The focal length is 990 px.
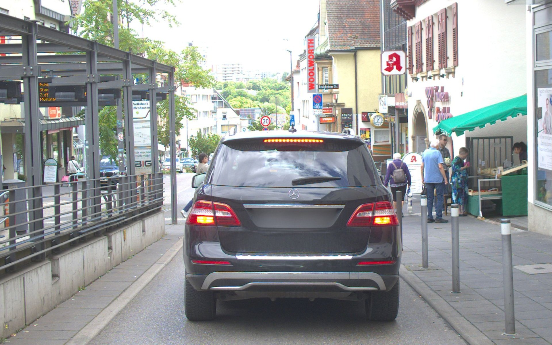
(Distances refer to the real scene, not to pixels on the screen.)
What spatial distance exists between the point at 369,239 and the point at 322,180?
62 centimetres

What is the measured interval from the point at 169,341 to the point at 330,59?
54.8 m

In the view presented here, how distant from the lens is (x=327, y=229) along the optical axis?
8.05m

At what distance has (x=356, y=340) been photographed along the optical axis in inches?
323

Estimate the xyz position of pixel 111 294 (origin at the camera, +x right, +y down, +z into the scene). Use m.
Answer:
(-1.75, 1.34, 10.59)

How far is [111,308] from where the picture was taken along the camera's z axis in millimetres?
9658

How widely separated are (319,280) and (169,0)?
18.7 m

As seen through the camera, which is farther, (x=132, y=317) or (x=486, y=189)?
(x=486, y=189)

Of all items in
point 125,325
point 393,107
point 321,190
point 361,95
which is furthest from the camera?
point 361,95

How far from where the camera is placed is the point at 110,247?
12.0m

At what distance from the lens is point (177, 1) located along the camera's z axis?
2650 centimetres

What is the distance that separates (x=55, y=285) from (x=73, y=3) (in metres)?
49.2

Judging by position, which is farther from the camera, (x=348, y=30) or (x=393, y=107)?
(x=348, y=30)

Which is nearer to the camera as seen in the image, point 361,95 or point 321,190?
point 321,190

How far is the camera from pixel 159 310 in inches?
382

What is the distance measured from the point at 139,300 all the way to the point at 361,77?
49504 mm

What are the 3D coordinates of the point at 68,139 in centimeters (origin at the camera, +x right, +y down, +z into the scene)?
(-1162, -168, 5568)

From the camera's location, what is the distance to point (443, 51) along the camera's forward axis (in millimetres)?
27239

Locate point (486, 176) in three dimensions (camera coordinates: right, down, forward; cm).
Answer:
(502, 16, 2332)

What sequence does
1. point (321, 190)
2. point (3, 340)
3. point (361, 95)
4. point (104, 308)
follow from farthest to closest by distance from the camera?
point (361, 95) → point (104, 308) → point (321, 190) → point (3, 340)

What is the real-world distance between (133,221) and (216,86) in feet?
35.1

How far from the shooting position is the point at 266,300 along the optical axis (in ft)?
27.3

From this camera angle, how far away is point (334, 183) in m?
8.13
